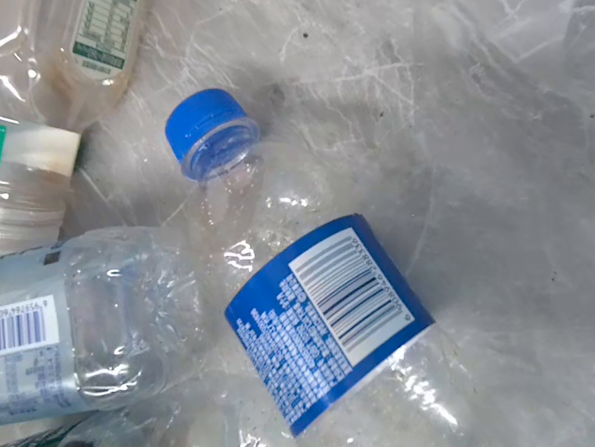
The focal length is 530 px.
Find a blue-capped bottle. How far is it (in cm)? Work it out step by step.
Location: (345, 343)
Endpoints: (254, 366), (404, 279)
Apparent span = √((404 - 254)² + (366 - 279)²) = 173 px
Actual span ≈ 5.1 cm
Depth = focal length · actual span / apparent span = 530 · 5.1 / 173 = 15.6 cm
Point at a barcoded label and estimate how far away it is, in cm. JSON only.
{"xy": [16, 326], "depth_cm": 17.7}
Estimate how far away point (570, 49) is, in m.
0.204
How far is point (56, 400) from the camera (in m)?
0.173
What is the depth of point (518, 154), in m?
0.202
